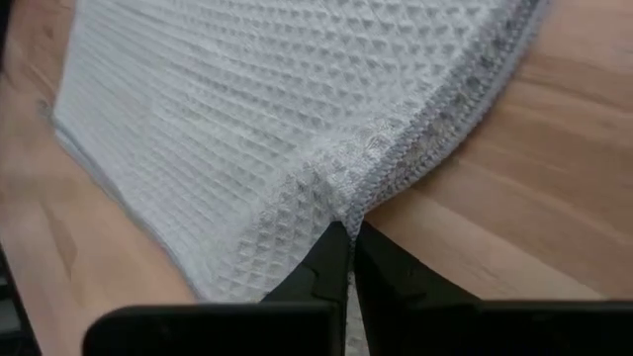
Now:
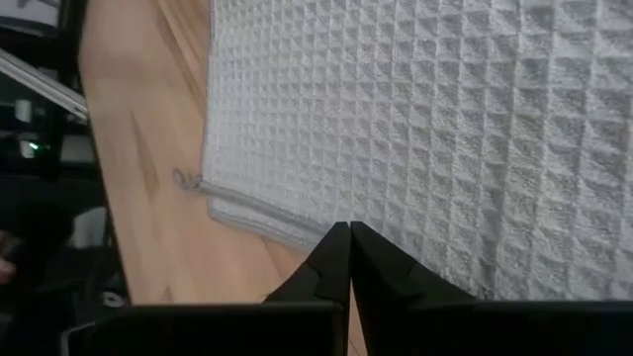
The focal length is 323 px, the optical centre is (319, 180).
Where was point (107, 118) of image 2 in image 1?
[27, 221]
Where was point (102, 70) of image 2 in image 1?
[18, 181]
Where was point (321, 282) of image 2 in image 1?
on the gripper
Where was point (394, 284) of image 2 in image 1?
on the gripper
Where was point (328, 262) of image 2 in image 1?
on the gripper
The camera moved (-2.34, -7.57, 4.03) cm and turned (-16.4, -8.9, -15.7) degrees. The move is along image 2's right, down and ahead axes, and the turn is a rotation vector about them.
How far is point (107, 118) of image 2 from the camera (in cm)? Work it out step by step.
Same point in image 1: (27, 221)
Lens distortion: small
Without the rotation = (27, 221) rotated by (16.4, 8.9, 15.7) degrees = (111, 61)
Parallax in y = 61 - 118 = -57 px
Pixels from centre = 61 - 180 = -119 px
Depth = (focal length * move down - pixels from centre * move ahead) / parallax = (323 * (-7.57) - (-119) * 4.03) / (-57) = (-2445.11 - (-479.57)) / (-57) = -1965.54 / (-57) = 34.5 cm
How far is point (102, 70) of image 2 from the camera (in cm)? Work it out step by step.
Same point in image 1: (18, 181)
Lens distortion: small
Without the rotation = (18, 181) rotated by (16.4, 8.9, 15.7) degrees = (105, 20)
Parallax in y = 20 - 70 = -50 px
Pixels from centre = 20 - 180 = -160 px
Depth = (focal length * move down - pixels from centre * move ahead) / parallax = (323 * (-7.57) - (-160) * 4.03) / (-50) = (-2445.11 - (-644.8)) / (-50) = -1800.31 / (-50) = 36.0 cm
